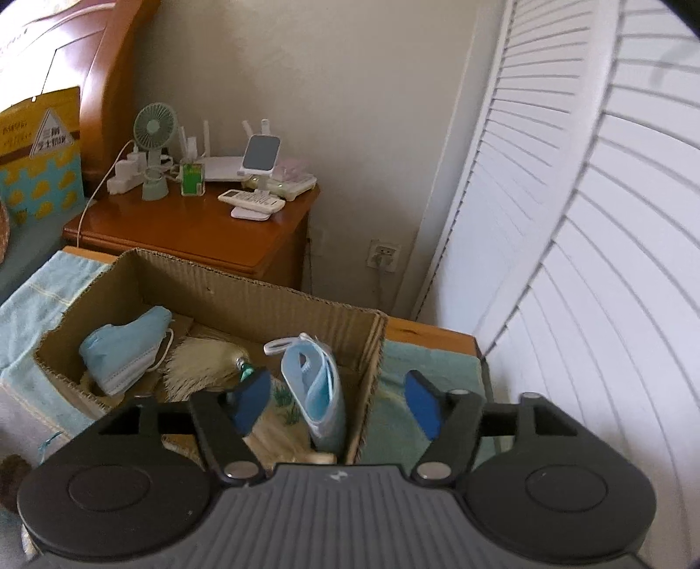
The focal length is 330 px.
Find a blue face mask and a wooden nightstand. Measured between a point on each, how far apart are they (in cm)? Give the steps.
Blue face mask: at (317, 394), depth ≈ 18.3 cm
Wooden nightstand: at (193, 237), depth ≈ 50.8 cm
Difference in the image plane ≈ 28.6 cm
Depth difference = 50.8 − 18.3 = 32.5 cm
Distance = √(difference in the image plane² + depth difference²) = √(28.6² + 32.5²) = 43.3 cm
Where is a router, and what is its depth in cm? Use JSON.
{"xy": [221, 169], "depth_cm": 67.6}
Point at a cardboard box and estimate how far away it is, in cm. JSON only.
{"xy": [263, 293], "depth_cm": 24.0}
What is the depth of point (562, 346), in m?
0.198
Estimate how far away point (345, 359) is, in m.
0.259
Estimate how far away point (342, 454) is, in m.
0.180
